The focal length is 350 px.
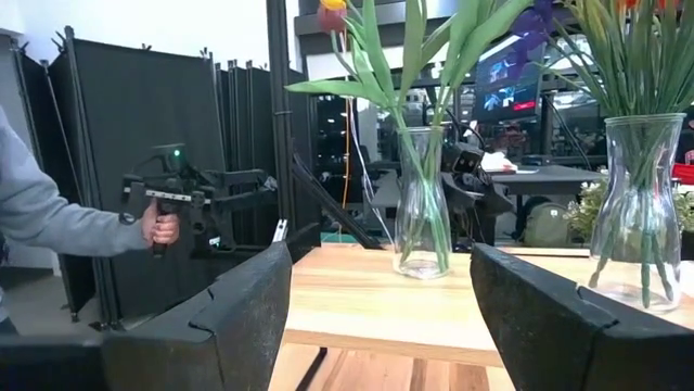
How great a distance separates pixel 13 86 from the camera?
209.8 centimetres

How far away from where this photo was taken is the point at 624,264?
10.28 inches

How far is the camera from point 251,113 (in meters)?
2.734

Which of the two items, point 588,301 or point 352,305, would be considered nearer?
point 588,301

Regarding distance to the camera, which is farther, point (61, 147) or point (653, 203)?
point (61, 147)

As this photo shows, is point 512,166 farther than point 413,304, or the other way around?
point 512,166

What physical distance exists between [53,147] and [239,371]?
9.581 feet

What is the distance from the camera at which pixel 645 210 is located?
0.252m

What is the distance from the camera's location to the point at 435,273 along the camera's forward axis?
335 mm

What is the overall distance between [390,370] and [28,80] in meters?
2.817

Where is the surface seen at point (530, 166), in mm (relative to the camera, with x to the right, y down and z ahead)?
(741, -122, 1467)

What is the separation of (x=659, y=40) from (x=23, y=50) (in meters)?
3.012

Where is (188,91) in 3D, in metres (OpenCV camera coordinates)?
(-1.147, -0.718, 2.416)

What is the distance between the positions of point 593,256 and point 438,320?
144 millimetres

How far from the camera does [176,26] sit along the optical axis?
8.076 ft

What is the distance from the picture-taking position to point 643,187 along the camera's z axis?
0.253 metres

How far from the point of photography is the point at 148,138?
222.6cm
